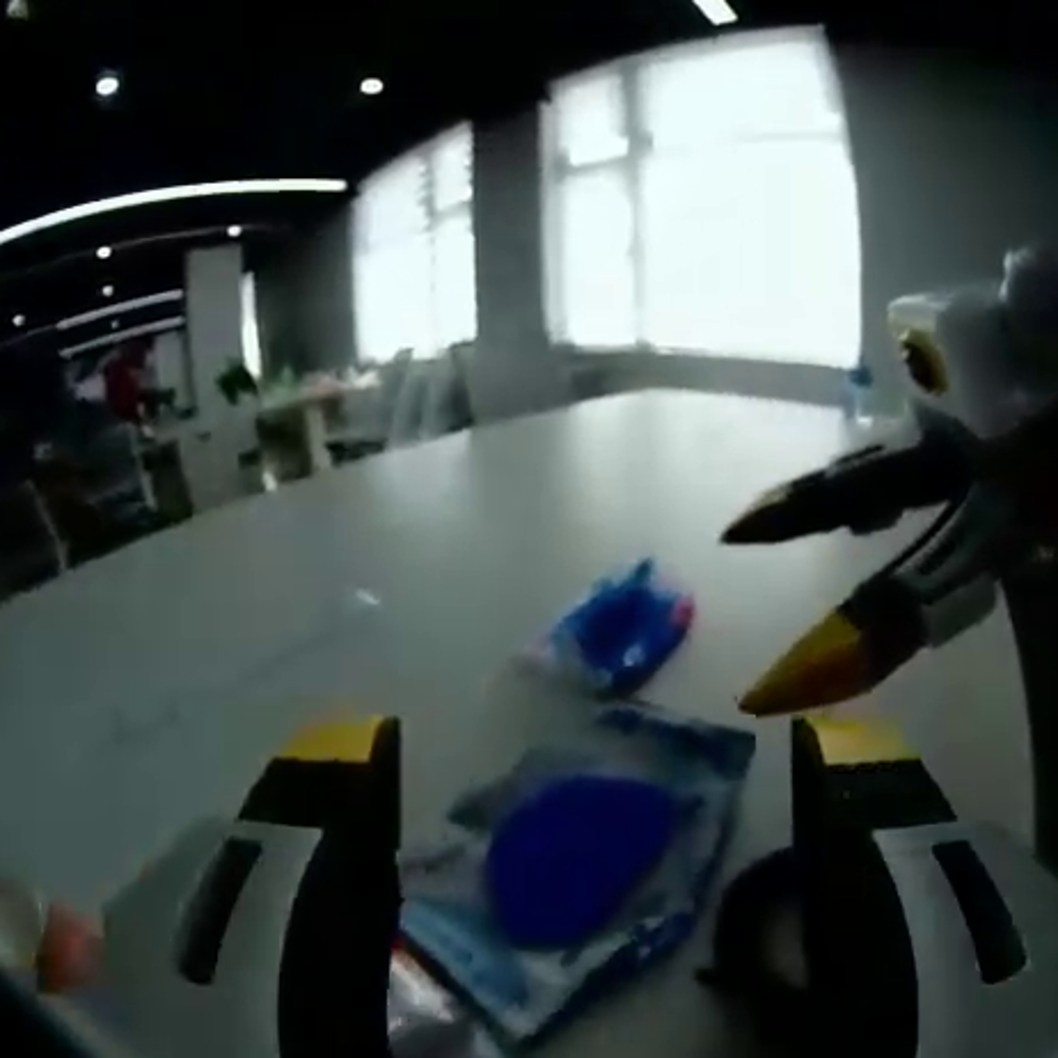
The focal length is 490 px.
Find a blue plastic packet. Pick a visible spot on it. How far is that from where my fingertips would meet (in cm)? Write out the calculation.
Where the fingertips would meet: pixel (583, 706), depth: about 12.4 cm
Blue plastic packet: pixel (621, 633), depth: about 37.5 cm
Ahead = object depth - fingertip depth = 37.5 - 12.4 = 25.1 cm
Right of the fingertips: about 2.5 cm
Down from the fingertips: about 4.0 cm
Total distance = sqrt(ahead^2 + right^2 + down^2) = sqrt(25.1^2 + 2.5^2 + 4.0^2) = 25.5 cm
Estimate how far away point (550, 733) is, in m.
0.30
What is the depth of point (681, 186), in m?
1.99
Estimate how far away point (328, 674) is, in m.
0.34
